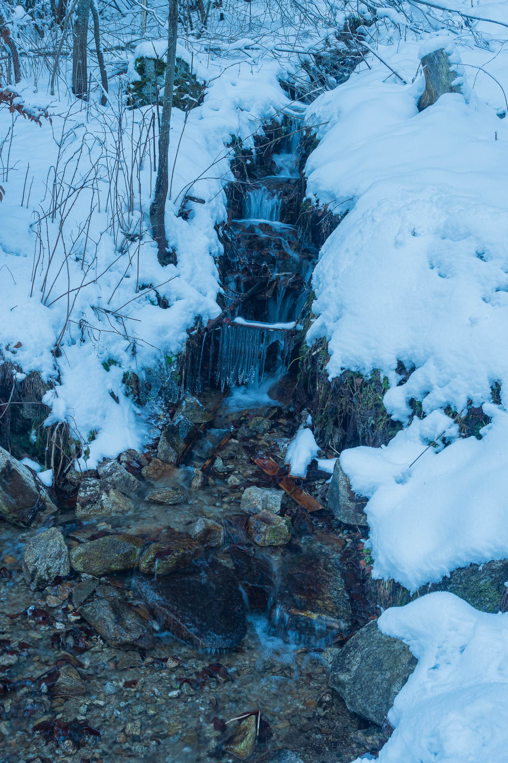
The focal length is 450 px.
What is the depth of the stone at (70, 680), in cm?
240.8
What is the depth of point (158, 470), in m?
4.125
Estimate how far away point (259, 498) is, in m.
3.832
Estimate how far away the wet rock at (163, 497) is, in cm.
389.5
